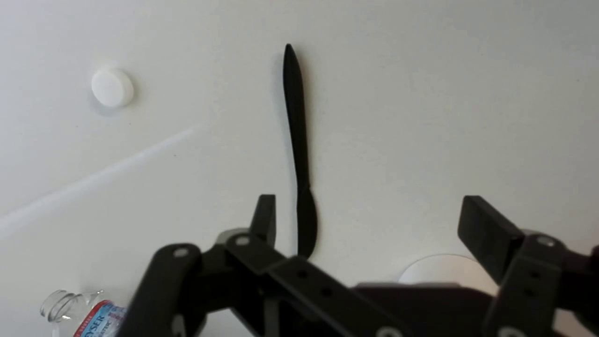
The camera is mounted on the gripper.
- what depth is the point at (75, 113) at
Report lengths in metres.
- 0.275 m
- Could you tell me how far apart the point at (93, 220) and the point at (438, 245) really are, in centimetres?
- 29.3 cm
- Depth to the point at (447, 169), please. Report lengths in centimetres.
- 22.5 cm
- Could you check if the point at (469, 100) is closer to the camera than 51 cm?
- Yes
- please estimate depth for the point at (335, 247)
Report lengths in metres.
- 0.265 m
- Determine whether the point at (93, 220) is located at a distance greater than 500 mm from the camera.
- No
